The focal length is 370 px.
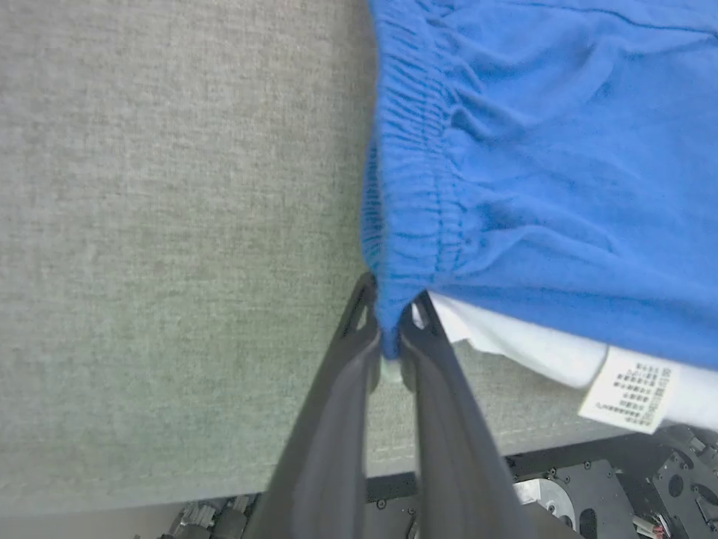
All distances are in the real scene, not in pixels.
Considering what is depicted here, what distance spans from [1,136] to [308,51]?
8.5cm

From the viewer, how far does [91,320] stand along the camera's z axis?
10.9 centimetres

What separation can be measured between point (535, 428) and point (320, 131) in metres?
0.156

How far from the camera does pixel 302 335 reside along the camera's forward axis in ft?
0.408

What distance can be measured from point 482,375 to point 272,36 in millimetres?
147

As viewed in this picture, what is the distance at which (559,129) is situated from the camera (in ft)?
0.447

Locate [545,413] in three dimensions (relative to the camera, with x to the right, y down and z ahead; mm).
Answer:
(85, 66, 164)

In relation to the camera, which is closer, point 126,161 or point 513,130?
point 126,161

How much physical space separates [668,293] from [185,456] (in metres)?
0.185

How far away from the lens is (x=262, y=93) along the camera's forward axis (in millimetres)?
109

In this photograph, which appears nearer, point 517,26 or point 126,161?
point 126,161

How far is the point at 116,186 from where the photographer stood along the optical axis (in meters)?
0.103

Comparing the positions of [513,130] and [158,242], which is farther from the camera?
[513,130]

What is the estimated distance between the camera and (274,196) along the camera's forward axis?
115 millimetres

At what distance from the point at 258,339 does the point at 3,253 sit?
72mm

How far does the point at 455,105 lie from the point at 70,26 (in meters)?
0.113

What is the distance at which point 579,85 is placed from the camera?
13.1 cm

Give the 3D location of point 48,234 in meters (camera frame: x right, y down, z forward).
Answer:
(-0.085, -0.010, 0.101)

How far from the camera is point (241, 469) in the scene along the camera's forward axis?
12.5 cm

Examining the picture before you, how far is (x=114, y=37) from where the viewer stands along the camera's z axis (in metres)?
0.097

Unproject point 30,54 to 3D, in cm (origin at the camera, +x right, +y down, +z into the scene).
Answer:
(-8.6, -5.6, 9.3)
